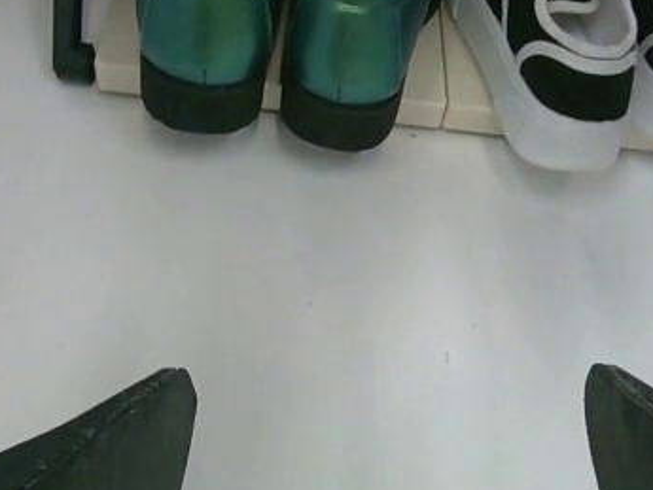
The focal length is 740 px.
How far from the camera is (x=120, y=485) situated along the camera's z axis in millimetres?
111

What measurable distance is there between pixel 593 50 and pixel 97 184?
30.2 cm

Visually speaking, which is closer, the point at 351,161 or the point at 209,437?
the point at 209,437

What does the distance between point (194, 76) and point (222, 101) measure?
0.021 metres

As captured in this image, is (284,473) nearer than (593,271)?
Yes

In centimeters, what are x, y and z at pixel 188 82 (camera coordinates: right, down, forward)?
(-7.5, -8.8, 41.5)

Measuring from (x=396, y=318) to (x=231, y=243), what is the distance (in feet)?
0.355

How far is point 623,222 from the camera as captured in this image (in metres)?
0.493

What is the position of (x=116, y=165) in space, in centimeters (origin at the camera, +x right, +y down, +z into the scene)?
(-12.9, -4.8, 47.1)

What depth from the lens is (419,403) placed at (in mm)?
405

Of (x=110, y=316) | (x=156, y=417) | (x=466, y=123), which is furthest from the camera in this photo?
(x=466, y=123)

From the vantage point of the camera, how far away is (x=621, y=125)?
17.53 inches

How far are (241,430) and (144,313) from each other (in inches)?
3.43

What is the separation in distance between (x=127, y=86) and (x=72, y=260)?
124 millimetres

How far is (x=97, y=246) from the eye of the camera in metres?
0.438

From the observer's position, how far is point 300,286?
43.8 cm

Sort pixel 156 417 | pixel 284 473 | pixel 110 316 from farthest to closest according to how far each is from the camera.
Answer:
pixel 110 316, pixel 284 473, pixel 156 417

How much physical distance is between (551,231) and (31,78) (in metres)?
0.355

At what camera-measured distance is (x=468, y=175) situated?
500mm

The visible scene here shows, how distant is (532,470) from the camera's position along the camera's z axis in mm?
391

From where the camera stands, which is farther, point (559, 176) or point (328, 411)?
point (559, 176)

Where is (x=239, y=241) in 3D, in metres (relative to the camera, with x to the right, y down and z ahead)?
(-0.052, -0.002, 0.451)

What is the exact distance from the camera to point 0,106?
1.594ft
